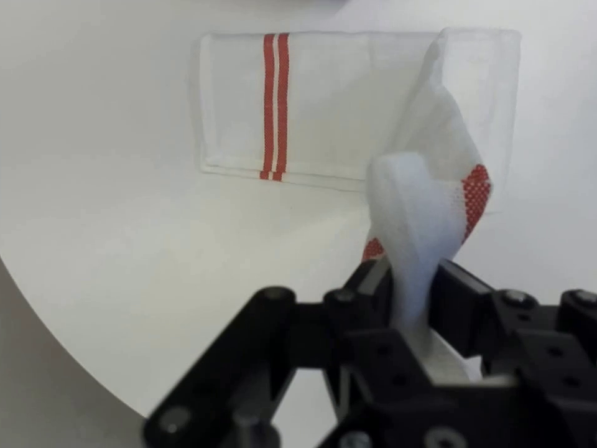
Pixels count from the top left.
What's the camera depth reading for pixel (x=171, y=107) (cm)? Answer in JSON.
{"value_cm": 49.7}
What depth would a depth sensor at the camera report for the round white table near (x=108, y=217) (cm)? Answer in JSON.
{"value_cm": 55.0}
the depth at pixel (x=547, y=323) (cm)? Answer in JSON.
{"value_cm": 11.2}
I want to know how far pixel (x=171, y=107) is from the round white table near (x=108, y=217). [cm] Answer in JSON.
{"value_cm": 15.5}
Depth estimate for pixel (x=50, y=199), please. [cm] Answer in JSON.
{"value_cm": 57.8}
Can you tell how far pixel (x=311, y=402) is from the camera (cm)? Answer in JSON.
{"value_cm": 48.7}
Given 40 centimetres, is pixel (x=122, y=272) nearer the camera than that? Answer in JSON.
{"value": false}
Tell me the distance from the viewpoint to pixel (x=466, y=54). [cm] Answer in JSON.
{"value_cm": 38.0}
